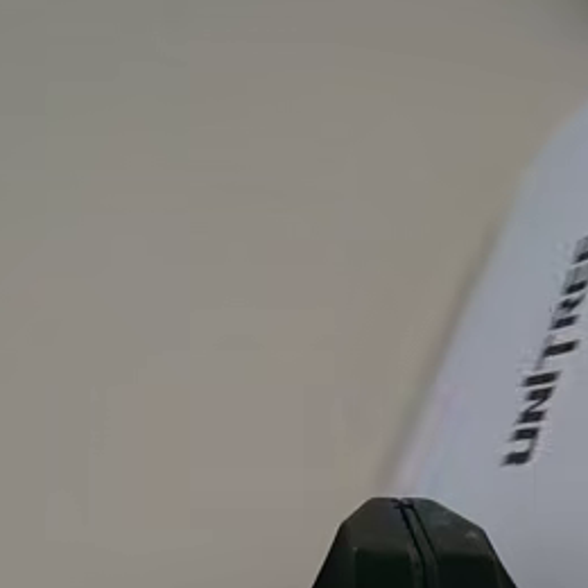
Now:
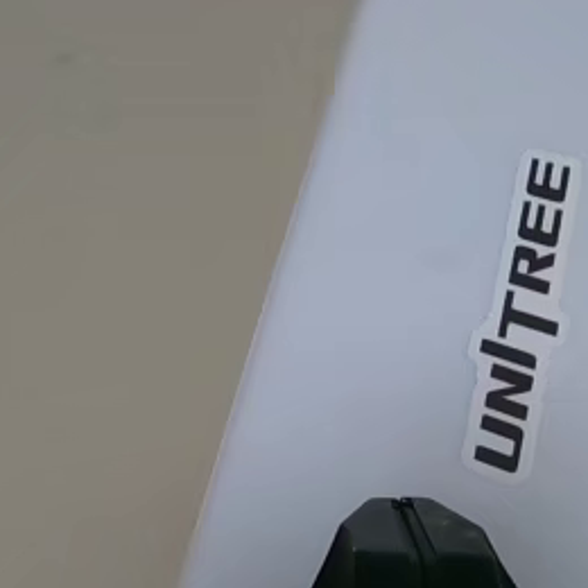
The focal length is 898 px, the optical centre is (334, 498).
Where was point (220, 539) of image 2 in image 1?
out of view
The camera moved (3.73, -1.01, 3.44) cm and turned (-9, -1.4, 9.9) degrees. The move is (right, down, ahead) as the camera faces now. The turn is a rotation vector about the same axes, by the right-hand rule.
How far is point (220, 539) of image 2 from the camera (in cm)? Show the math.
Match in image 1: out of view, so can't triangulate
Depth ≈ 13.2 cm
